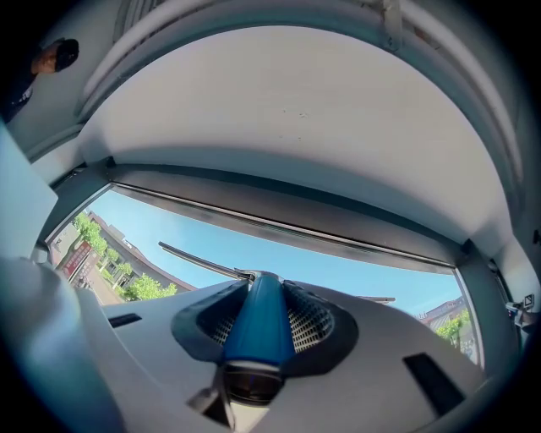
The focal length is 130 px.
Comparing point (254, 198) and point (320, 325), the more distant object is point (254, 198).
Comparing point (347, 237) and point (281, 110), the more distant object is point (347, 237).
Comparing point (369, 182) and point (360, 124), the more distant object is point (369, 182).
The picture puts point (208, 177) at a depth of 295 millimeters.
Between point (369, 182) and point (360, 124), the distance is 117 millimeters.
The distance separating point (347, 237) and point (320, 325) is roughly 249 millimeters.
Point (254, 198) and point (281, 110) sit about 182 millimeters from each other.
